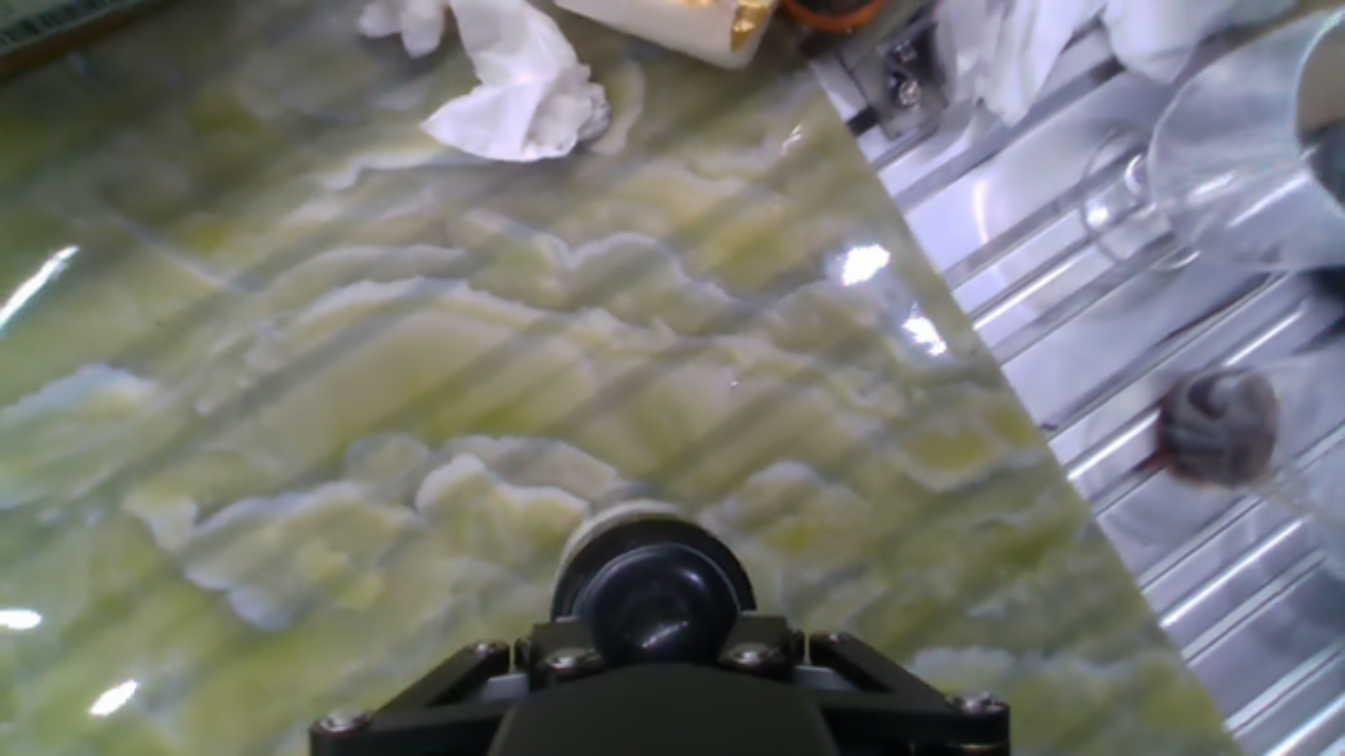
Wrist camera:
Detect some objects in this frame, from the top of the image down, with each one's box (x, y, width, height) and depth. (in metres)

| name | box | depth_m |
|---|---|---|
| crumpled white tissue | [359, 0, 250, 162] | 0.375 |
| clear glass cup | [1080, 10, 265, 261] | 0.326 |
| metal dish rack | [813, 19, 532, 737] | 0.426 |
| clear glass cup | [1158, 351, 187, 229] | 0.372 |

